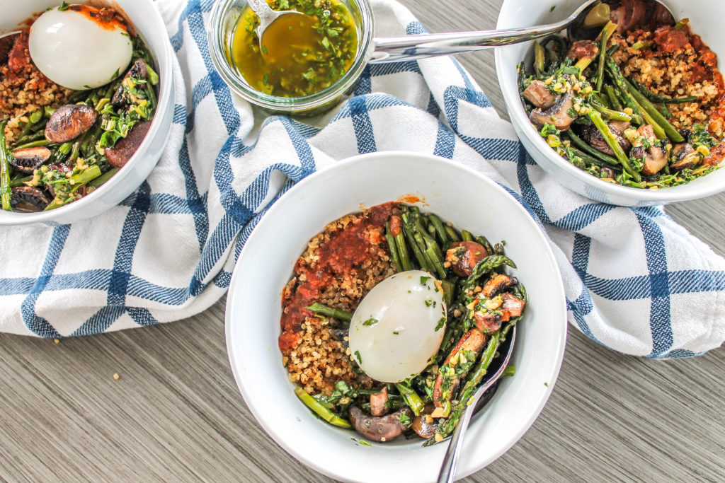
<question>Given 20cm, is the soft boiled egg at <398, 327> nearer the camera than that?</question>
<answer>No.</answer>
